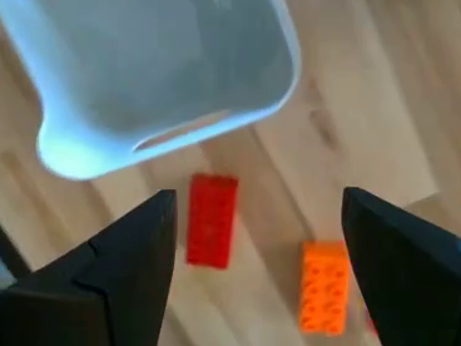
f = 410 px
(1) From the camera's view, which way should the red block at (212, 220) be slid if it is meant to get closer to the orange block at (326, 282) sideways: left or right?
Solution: right
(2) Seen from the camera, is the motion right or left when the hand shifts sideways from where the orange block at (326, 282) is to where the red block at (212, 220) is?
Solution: left
